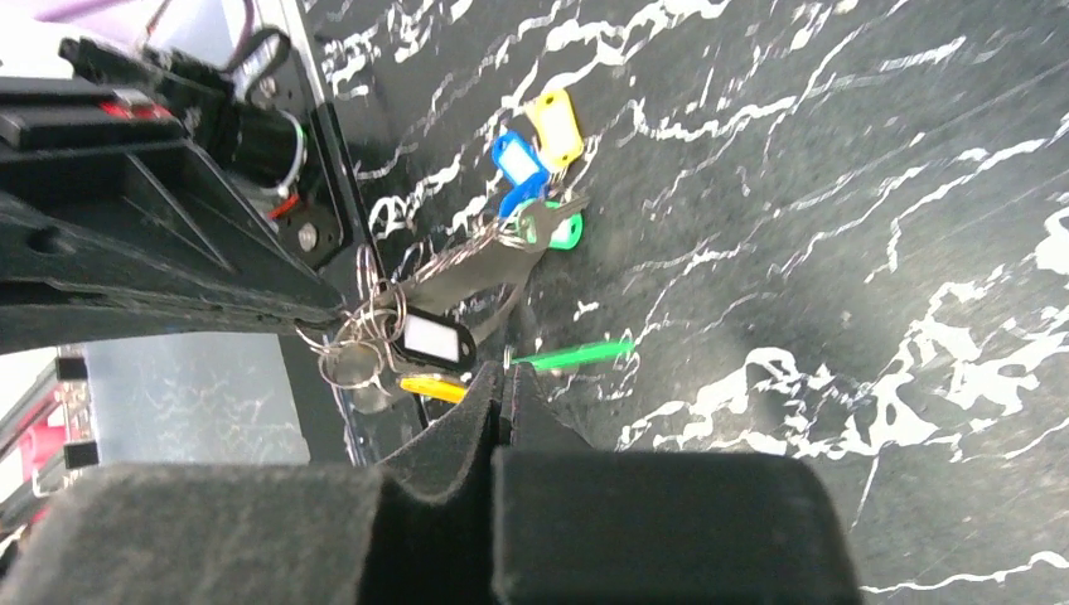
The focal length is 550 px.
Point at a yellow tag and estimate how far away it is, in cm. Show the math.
Location: (551, 114)
Endpoints: (538, 137), (577, 125)
Span in pixels = √((577 - 538)² + (137 - 125)²) = 41 px
Physical span ≈ 2.3 cm
Distance from the camera = focal length · physical span / span in pixels = 550 · 2.3 / 41 = 30.9 cm
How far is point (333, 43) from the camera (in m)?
0.432
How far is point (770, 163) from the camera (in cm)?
25.0
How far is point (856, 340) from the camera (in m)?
0.228
